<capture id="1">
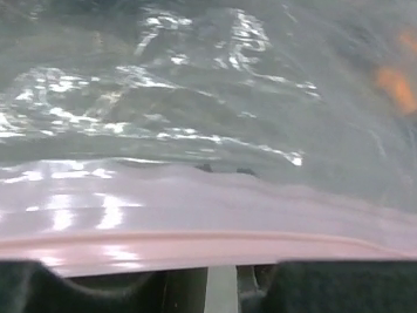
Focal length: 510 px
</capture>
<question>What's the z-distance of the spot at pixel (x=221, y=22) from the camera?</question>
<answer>roughly 0.299 meters</answer>
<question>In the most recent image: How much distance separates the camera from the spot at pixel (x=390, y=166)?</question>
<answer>roughly 0.317 meters</answer>
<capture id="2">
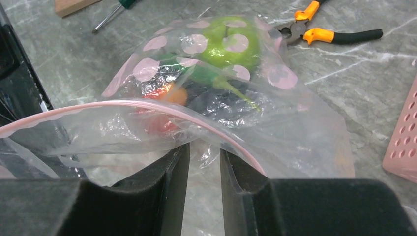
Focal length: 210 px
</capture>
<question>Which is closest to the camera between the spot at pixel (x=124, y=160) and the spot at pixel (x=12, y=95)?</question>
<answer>the spot at pixel (x=124, y=160)</answer>
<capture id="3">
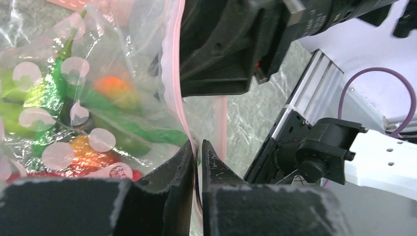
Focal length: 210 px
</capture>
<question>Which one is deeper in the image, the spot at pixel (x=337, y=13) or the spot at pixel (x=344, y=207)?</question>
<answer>the spot at pixel (x=344, y=207)</answer>
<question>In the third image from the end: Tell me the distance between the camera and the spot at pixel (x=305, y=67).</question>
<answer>roughly 0.312 meters</answer>
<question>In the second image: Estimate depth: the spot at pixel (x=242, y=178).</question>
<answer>roughly 0.079 meters</answer>
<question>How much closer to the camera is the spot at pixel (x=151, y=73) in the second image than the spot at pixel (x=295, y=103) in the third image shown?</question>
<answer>0.275 meters</answer>
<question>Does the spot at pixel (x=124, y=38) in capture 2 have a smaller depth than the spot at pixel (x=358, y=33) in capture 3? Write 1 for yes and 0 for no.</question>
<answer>1</answer>
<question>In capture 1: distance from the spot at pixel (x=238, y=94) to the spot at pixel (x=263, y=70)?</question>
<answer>roughly 0.023 meters</answer>
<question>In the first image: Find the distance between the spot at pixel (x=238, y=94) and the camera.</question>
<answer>roughly 0.290 meters</answer>
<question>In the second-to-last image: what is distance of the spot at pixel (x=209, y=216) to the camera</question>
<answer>roughly 0.275 meters</answer>
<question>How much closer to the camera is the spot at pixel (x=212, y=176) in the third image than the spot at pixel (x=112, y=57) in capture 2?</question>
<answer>0.281 meters</answer>
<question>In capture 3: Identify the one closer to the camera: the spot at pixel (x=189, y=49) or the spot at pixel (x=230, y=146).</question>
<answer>the spot at pixel (x=189, y=49)</answer>
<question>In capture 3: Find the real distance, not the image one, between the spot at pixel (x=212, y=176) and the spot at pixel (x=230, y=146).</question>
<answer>roughly 0.306 meters</answer>
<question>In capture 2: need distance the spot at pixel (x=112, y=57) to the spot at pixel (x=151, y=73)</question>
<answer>roughly 0.226 meters</answer>
